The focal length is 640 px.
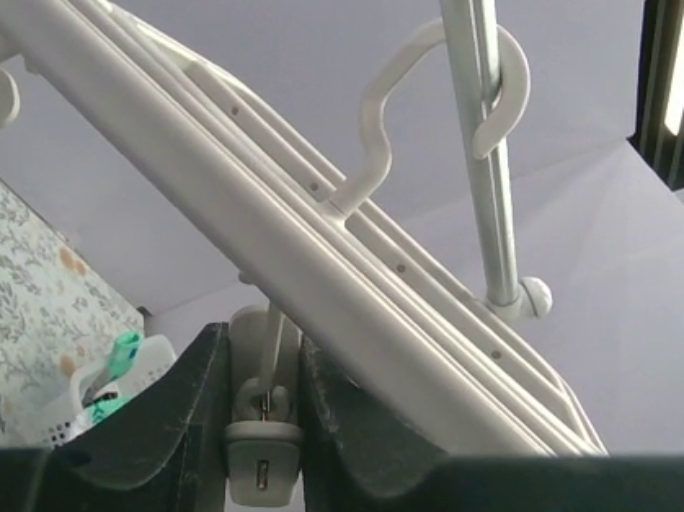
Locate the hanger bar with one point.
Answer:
[165,145]

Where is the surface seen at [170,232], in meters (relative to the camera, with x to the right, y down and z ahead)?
(-0.304, -0.042, 1.112)

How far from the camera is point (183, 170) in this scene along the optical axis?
0.127 meters

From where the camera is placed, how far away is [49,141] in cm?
90.0

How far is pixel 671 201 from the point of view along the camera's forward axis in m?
1.093

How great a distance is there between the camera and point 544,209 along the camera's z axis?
3.762ft

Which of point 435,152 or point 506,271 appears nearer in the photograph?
point 506,271

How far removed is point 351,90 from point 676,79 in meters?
2.853

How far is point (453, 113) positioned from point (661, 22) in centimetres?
264.2

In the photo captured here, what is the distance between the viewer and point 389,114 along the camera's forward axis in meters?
1.032

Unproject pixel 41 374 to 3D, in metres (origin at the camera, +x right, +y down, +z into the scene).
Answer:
(-0.401, 0.159, 0.813)

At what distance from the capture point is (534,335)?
1020 mm

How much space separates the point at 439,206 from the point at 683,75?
2544mm

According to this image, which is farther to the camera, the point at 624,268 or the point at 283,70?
the point at 624,268

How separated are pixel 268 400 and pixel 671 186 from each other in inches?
159.90

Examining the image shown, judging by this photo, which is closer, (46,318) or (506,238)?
(506,238)

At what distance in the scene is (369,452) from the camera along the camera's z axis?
0.078 m

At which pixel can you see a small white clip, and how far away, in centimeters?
[263,463], 12.1 centimeters

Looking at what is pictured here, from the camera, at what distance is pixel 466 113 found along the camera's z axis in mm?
296
